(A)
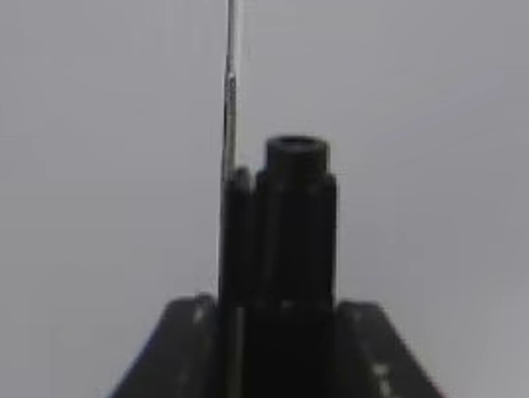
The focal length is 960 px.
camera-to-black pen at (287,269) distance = 10.5 centimetres
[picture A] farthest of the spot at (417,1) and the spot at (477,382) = the spot at (477,382)
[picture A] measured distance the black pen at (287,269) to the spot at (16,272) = 21.7 centimetres
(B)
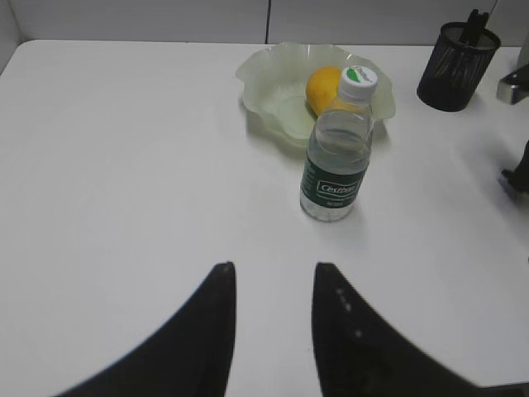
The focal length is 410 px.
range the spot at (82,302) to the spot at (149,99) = 30.6 centimetres
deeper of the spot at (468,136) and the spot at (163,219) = the spot at (468,136)
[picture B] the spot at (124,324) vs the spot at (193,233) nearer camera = the spot at (124,324)
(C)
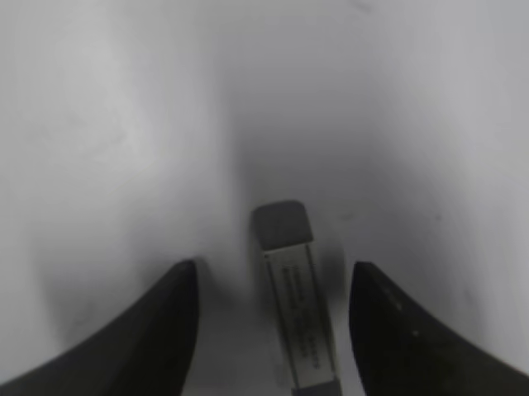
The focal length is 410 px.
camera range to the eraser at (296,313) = 12.2 centimetres
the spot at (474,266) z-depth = 13.4 centimetres
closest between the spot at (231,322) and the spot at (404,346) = the spot at (404,346)
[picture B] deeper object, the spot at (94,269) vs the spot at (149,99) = the spot at (149,99)
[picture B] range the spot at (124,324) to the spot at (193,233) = 10.9 centimetres
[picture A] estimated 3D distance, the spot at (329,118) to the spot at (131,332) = 11.0 centimetres
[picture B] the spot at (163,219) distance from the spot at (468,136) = 42.7 centimetres
